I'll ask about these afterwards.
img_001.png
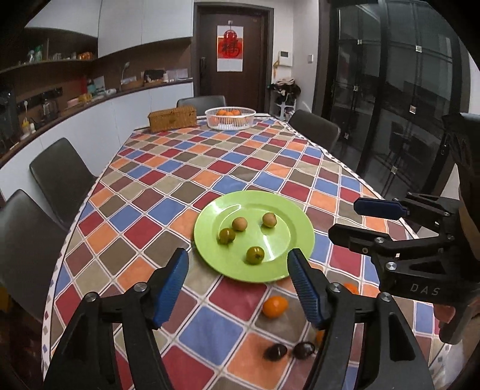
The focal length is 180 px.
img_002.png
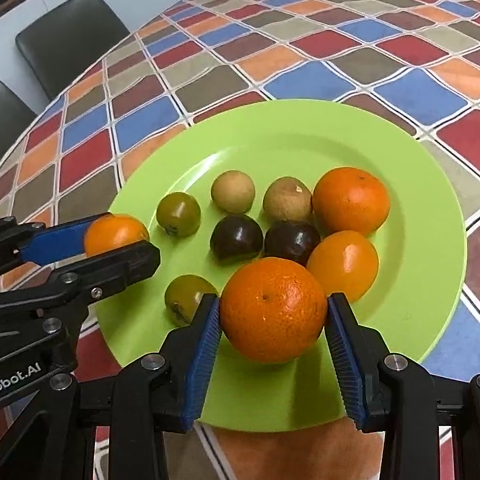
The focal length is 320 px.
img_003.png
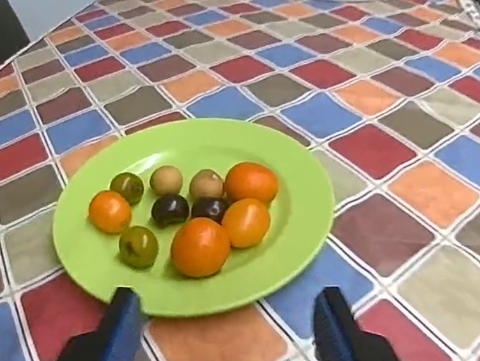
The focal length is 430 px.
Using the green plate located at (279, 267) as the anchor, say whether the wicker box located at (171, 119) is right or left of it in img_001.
Left.

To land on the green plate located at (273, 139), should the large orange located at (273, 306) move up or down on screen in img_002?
Up.

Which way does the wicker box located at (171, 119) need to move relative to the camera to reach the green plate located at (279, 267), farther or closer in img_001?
Closer.

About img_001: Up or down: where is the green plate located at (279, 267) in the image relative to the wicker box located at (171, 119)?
Down.

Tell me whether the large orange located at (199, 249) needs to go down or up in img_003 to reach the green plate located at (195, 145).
Up.

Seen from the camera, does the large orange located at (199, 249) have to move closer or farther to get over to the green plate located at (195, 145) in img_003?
Farther.

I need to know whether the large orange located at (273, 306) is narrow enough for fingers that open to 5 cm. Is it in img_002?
Yes.

